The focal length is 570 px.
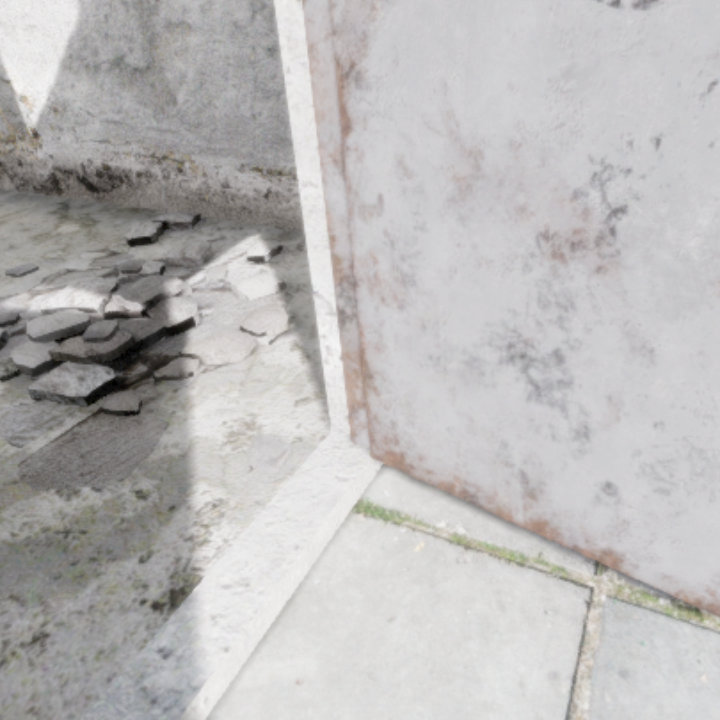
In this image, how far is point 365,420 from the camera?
6.40ft

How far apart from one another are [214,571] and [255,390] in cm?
87

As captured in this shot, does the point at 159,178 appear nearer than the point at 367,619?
No

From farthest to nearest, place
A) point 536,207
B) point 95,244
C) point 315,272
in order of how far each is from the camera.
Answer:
point 95,244
point 315,272
point 536,207

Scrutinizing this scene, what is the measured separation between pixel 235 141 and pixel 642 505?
11.4 feet

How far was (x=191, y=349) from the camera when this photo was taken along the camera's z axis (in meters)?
2.58

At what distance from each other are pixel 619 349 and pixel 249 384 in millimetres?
1590

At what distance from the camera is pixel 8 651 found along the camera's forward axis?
151 cm

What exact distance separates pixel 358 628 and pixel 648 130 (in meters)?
1.38

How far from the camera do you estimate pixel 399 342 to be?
1620mm

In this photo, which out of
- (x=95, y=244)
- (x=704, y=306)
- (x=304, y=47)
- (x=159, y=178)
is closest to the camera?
(x=704, y=306)

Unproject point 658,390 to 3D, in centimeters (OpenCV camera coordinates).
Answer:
(65, 7, 118)

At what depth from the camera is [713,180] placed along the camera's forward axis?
933 millimetres

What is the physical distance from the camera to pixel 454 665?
56.5 inches

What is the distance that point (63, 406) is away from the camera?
7.80 ft

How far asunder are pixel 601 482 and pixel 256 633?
38.5 inches

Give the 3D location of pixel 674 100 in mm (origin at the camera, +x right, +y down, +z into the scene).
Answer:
(541, -446, 918)

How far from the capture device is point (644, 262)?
1.07 m

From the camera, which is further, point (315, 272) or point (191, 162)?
point (191, 162)

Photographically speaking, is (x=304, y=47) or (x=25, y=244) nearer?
(x=304, y=47)

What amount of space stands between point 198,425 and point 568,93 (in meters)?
1.71

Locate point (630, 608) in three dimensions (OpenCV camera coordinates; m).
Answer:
(0.74, 0.68, 1.50)

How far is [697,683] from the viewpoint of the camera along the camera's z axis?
1.32m
